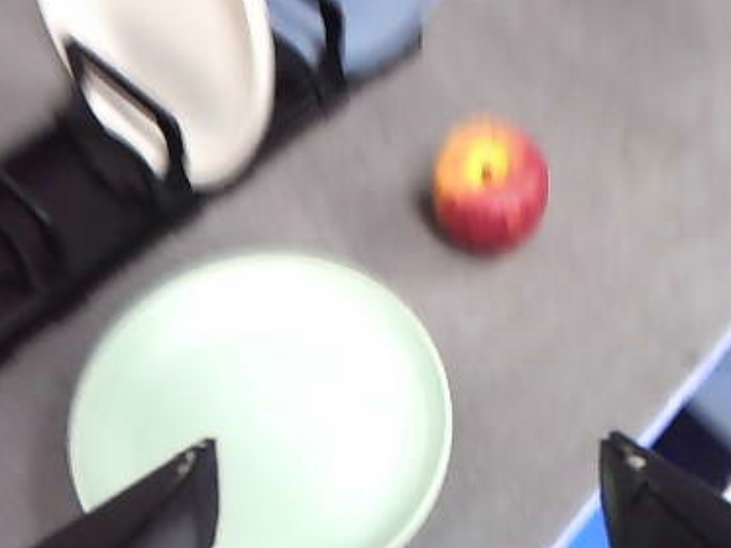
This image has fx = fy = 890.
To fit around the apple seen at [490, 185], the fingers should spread 2.8 inches.
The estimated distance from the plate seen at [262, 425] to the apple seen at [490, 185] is 7.5 inches.
